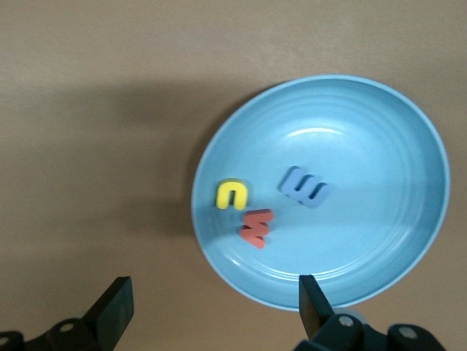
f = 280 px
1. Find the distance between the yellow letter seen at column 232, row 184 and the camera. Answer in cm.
22.6
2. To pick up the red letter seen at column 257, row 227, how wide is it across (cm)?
2.3
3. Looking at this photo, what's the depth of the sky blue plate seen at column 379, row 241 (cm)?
24.5
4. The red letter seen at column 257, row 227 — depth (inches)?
9.5
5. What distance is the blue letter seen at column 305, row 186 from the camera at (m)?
0.227
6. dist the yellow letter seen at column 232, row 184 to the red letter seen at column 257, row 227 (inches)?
1.8
